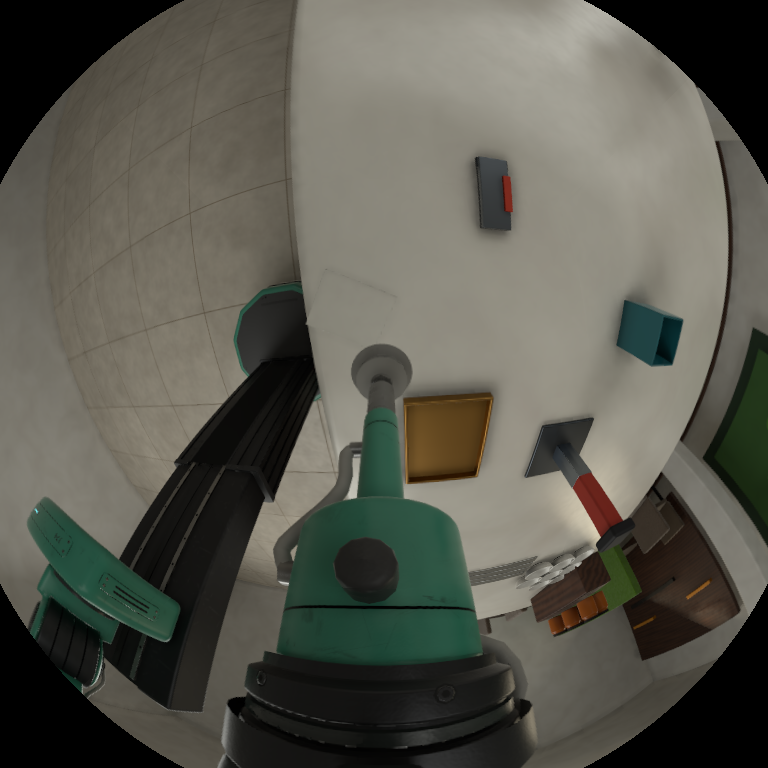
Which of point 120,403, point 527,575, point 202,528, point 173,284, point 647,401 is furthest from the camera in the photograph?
point 120,403

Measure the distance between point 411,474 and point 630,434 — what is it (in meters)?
0.585

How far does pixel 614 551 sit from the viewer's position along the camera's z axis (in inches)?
59.51

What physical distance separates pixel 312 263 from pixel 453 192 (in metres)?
0.202

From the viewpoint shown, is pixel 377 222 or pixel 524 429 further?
pixel 524 429

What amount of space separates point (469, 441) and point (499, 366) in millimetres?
143

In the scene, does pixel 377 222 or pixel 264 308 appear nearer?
pixel 377 222

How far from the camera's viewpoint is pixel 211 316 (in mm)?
1218

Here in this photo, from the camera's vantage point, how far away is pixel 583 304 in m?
0.316

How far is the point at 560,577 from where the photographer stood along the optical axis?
2.915ft

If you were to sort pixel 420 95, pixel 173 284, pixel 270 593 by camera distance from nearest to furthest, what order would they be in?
1. pixel 420 95
2. pixel 173 284
3. pixel 270 593

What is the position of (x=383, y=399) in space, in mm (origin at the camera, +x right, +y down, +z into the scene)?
(0, 9, 145)

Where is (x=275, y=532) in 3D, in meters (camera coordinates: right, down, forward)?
(-1.106, 1.514, 2.205)

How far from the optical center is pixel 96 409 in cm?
155.7

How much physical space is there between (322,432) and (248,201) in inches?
54.69

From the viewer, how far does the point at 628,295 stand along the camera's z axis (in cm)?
30.0

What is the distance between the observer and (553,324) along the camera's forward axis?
33.4 cm

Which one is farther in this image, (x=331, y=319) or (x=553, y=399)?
(x=553, y=399)

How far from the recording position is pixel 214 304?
1188mm

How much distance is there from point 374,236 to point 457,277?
0.118 metres

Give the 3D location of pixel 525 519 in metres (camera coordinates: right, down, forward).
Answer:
(0.387, 0.371, 0.575)

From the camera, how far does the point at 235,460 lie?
522 mm

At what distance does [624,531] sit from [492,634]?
4.227m
